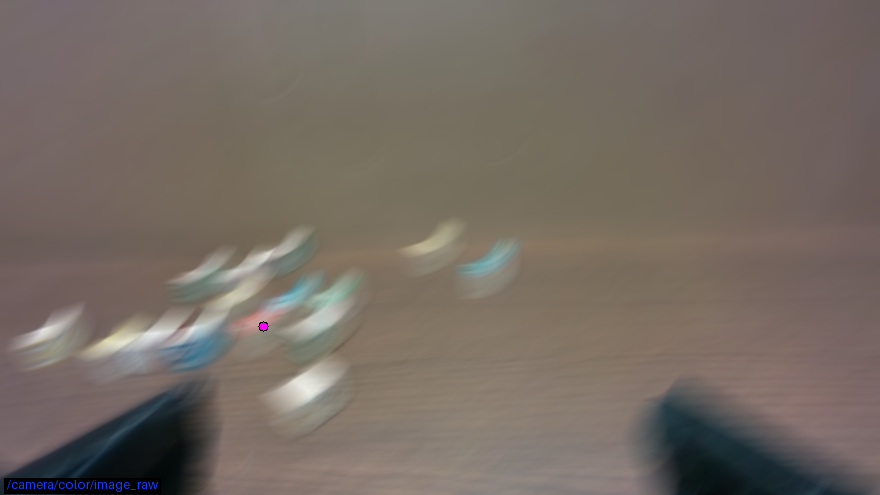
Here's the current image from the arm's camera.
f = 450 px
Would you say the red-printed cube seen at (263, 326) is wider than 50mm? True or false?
false
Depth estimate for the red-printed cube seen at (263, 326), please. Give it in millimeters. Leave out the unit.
427
